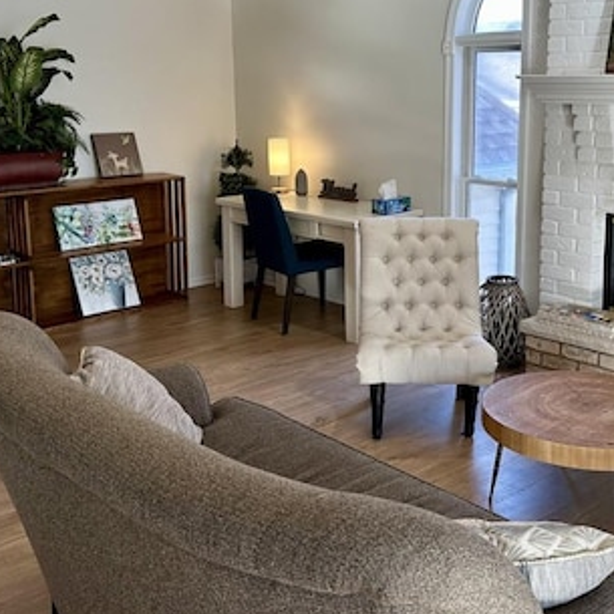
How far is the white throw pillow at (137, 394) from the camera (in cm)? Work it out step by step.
Edges: (78, 365), (202, 430)
Real span: about 38.0 cm
Span in pixels = sqrt((202 - 78)^2 + (430 - 365)^2) = 140 px
Focal length: about 830 px
Distance from the camera = focal length * real span / span in pixels = 830 * 38.0 / 140 = 225.3 cm
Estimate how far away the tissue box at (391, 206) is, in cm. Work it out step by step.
Edges: (371, 208), (411, 204)
Real span: about 25.1 cm
Span in pixels = sqrt((411 - 371)^2 + (208 - 204)^2) = 40 px
Distance from the camera = focal length * real span / span in pixels = 830 * 25.1 / 40 = 520.8 cm
